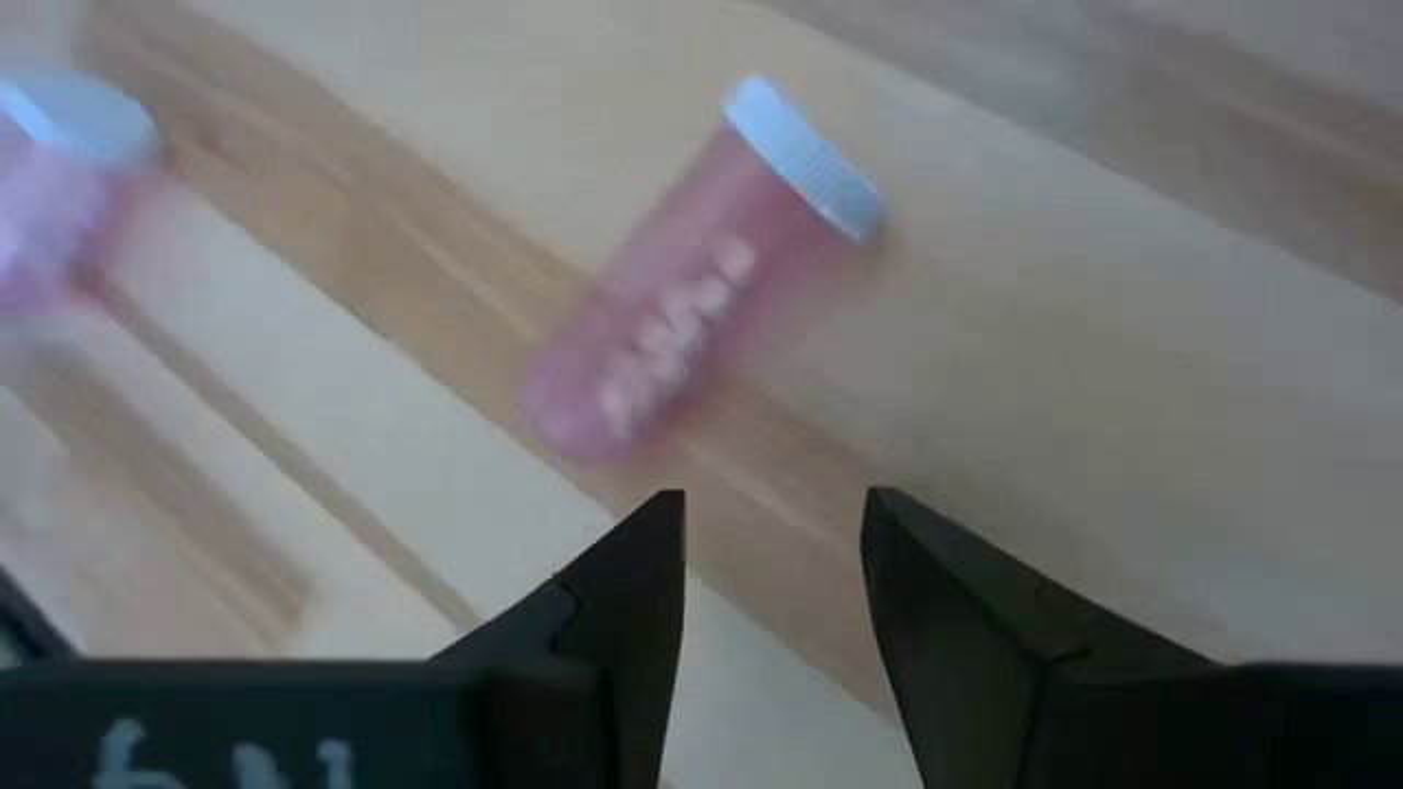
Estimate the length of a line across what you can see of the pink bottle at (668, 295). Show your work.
Real size: about 7.1 cm
Edges: (537, 427), (824, 141)
Apparent size = sqrt((824 - 537)^2 + (427 - 141)^2) = 405 px
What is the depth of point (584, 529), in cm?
13.7
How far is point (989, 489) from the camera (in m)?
0.109
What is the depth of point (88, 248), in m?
0.180
